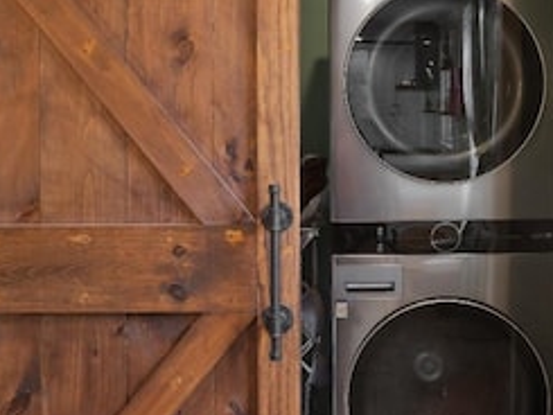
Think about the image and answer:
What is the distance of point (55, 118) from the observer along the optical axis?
1741 millimetres

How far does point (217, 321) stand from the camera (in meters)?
1.71

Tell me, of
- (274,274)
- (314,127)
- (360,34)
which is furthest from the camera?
(314,127)

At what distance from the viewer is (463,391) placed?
7.99 ft

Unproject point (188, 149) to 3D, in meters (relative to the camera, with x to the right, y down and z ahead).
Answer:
(-0.18, -0.13, 1.69)

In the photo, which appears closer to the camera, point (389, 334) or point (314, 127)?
point (389, 334)

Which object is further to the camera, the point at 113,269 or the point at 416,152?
the point at 416,152

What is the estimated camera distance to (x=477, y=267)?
2.35 m

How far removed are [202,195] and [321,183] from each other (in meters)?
1.25

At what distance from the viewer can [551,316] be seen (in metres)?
2.35

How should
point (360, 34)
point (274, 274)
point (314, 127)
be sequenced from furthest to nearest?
1. point (314, 127)
2. point (360, 34)
3. point (274, 274)

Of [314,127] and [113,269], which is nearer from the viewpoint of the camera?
[113,269]

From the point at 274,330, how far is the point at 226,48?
2.04 ft

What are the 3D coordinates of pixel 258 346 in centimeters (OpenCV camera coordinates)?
(-3, 30, 171)

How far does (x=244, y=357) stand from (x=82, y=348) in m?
0.35

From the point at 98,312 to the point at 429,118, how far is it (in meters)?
1.16

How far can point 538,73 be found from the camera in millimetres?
2299

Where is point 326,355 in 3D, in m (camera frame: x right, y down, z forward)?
(0.19, 0.52, 2.79)

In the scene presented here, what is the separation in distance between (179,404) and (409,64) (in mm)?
1235

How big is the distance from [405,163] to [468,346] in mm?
613

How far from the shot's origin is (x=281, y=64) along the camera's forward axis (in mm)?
1658

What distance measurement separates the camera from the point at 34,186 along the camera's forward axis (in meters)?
1.75

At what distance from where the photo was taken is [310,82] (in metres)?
3.19
